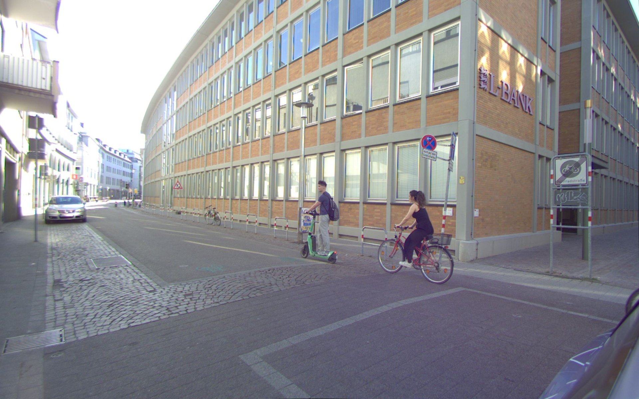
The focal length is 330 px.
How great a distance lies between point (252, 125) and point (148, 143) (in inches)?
1609

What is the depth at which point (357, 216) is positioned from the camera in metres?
12.3

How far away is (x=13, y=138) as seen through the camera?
46.9 feet

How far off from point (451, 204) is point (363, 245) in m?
3.12

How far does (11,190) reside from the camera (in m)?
17.5

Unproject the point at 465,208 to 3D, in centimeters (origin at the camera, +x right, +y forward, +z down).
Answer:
(412, 907, 34)

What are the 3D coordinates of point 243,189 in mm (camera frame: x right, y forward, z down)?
(-4355, 19968, -341)

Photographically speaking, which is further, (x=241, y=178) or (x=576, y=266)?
(x=241, y=178)

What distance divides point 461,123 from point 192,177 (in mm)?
23906

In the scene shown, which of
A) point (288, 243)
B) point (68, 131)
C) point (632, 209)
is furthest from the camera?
point (68, 131)

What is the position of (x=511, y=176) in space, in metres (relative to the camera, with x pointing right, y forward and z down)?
(6.49, 10.96, -0.61)

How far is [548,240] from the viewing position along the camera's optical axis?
12.6 meters

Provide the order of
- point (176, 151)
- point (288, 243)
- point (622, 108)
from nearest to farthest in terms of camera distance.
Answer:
point (288, 243)
point (622, 108)
point (176, 151)

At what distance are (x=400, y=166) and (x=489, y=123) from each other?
9.50ft

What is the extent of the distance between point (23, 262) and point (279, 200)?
1046cm

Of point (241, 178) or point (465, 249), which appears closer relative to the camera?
point (465, 249)

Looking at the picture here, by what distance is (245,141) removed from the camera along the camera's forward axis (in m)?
19.8

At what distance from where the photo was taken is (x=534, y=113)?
12316 mm

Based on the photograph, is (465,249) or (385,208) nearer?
(465,249)

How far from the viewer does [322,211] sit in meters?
7.93

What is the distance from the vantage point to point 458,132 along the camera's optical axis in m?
7.96

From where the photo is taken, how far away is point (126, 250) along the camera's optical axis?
8913 mm

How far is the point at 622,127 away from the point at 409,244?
987 inches
